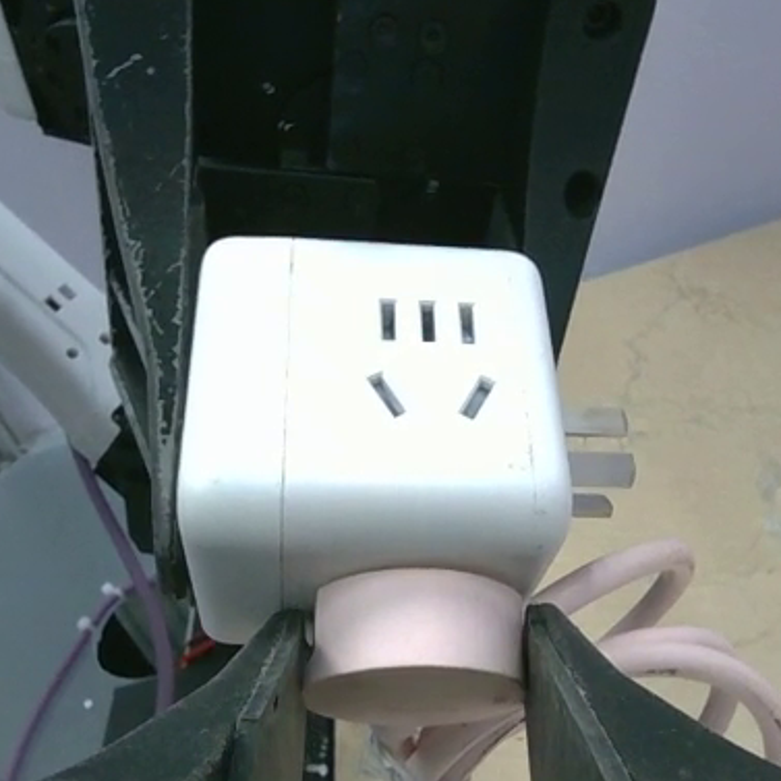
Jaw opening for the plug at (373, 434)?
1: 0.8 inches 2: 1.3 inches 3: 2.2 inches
3
